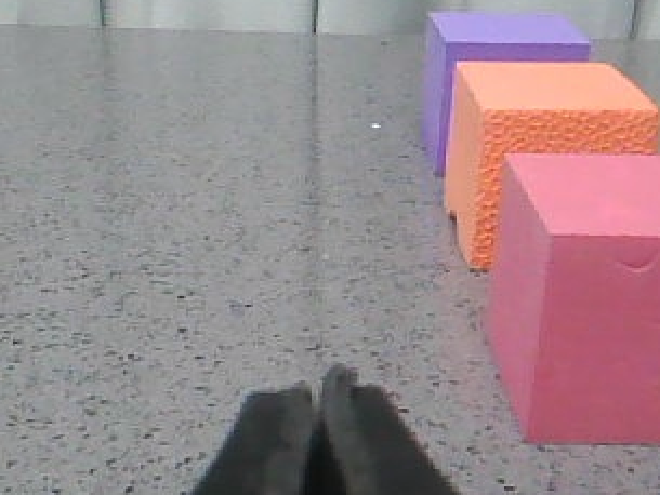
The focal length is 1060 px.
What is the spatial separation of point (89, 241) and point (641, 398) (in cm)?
20.7

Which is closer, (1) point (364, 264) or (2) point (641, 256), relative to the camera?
(2) point (641, 256)

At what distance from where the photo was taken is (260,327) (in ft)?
1.091

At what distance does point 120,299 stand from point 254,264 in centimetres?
5.1

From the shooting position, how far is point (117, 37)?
68.3cm

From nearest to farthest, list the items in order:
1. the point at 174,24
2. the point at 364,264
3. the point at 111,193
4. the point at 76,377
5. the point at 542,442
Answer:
the point at 542,442 < the point at 76,377 < the point at 364,264 < the point at 111,193 < the point at 174,24

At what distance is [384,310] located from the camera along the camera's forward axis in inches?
13.61

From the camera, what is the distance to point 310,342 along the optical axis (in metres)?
0.325

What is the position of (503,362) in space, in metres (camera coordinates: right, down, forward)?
(0.050, 0.033, 0.306)

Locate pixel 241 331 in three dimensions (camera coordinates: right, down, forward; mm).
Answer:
(-28, 26, 329)

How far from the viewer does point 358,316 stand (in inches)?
13.41

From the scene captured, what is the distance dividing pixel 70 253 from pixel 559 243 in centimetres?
19.2

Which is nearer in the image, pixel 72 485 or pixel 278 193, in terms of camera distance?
pixel 72 485

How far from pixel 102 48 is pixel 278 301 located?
36.2cm

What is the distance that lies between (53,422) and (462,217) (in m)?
0.173

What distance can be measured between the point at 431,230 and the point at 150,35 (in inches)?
13.79

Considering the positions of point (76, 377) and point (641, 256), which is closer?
point (641, 256)

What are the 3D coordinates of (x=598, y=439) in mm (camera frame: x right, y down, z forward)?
(70, 50, 280)

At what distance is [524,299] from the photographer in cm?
28.4

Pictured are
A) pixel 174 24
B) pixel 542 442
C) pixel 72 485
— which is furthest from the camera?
pixel 174 24

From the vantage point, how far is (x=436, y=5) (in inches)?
28.35

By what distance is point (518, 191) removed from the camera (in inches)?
11.43

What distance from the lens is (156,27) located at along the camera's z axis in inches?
28.05
